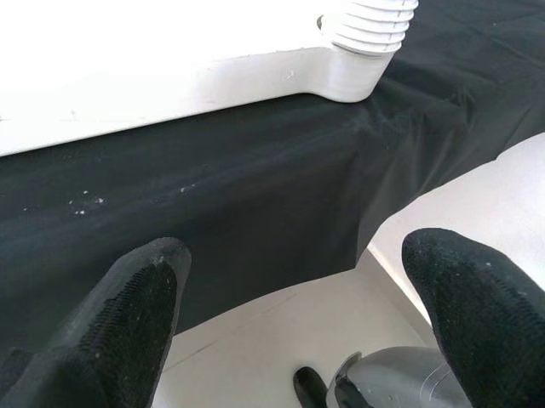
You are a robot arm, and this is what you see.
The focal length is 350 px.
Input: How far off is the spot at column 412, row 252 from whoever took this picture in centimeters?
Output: 10.0 centimeters
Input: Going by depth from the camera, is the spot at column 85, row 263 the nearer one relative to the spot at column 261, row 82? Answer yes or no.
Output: yes
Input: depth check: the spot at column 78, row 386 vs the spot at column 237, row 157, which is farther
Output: the spot at column 237, row 157
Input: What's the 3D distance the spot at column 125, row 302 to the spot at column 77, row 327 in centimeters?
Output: 0.9 centimeters
